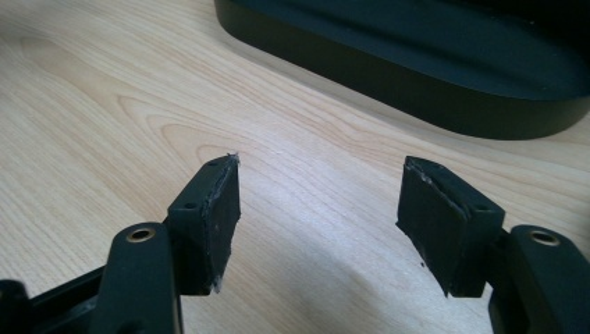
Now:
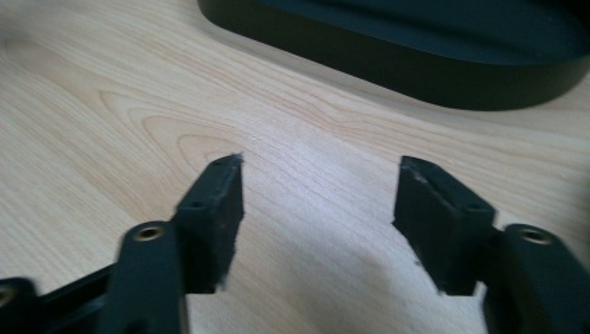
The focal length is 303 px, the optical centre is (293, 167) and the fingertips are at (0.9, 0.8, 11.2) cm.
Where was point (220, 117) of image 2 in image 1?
[239, 129]
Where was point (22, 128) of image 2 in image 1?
[39, 128]
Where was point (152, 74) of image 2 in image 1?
[171, 82]
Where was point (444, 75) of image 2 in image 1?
[460, 104]
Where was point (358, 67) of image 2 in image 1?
[376, 89]
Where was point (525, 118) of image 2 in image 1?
[533, 149]
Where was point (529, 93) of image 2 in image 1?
[537, 125]
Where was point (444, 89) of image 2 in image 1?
[458, 117]
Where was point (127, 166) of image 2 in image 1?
[146, 172]
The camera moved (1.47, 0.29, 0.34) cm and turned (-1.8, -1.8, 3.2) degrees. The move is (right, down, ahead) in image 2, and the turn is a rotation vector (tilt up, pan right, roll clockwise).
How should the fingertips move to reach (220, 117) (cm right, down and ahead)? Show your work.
Match in image 1: (239, 129)
Lens distortion: small
Corrected for the turn = (239, 129) rotated by (1.8, 1.8, -3.2) degrees = (246, 122)
Shift in x = 246 - 220 = 26 px
Pixels from centre = 246 - 293 = -47 px
Depth = (focal length * move right - pixels from centre * move ahead) / shift = (303 * 1.47 - (-47) * 0.34) / 26 = (445.41 - (-15.98)) / 26 = 461.39 / 26 = 17.7 cm
Right of the camera = (x - centre x) * depth / focal length = (220 - 293) * 17.7 / 303 = -4.3 cm
Down from the camera = (y - centre y) * depth / focal length = (117 - 167) * 17.7 / 303 = -2.9 cm
Offset = (right, down, depth) - fingertips = (-4.3, -2.9, 17.7) - (0.9, 0.8, 11.2) = (-5.2, -3.7, 6.5) cm
Between the fingers? no
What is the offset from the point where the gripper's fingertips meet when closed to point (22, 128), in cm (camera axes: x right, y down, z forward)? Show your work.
Match in image 1: (39, 128)
Lens distortion: small
Corrected for the turn = (39, 128) rotated by (1.8, 1.8, -3.2) degrees = (52, 133)
Shift in x = 52 - 22 = 30 px
Pixels from centre = 52 - 293 = -241 px
Depth = (focal length * move right - pixels from centre * move ahead) / shift = (303 * 1.47 - (-241) * 0.34) / 30 = (445.41 - (-81.94)) / 30 = 527.35 / 30 = 17.6 cm
Right of the camera ~ -15.9 cm
Down from the camera ~ -2.3 cm
Offset = (right, down, depth) - fingertips = (-15.9, -2.3, 17.6) - (0.9, 0.8, 11.2) = (-16.8, -3.1, 6.4) cm
Between the fingers? no
